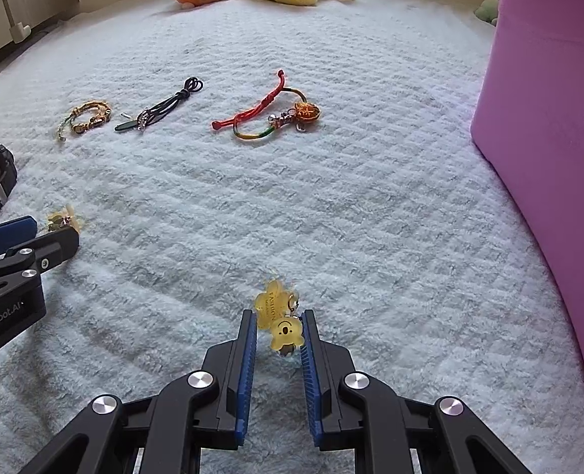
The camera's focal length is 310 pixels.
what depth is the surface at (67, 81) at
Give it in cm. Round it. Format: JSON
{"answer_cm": 31}
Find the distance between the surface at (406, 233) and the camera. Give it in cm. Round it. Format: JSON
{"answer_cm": 17}
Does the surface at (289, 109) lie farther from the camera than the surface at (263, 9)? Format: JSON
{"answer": false}
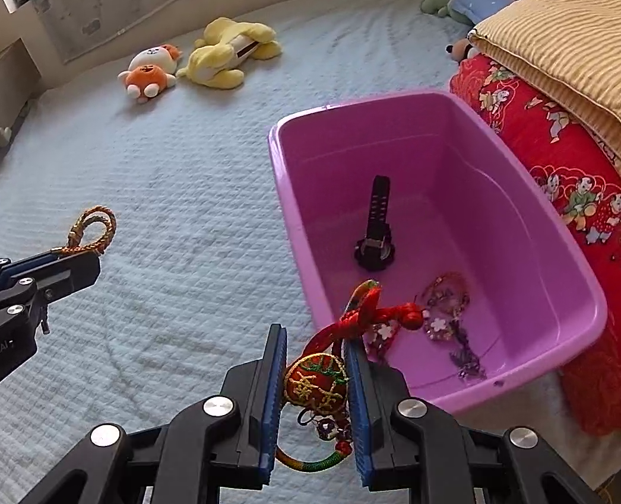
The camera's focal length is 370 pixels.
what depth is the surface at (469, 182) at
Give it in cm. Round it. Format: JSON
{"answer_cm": 44}
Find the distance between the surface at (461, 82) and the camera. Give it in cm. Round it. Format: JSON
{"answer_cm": 53}
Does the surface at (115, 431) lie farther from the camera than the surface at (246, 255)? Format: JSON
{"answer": false}
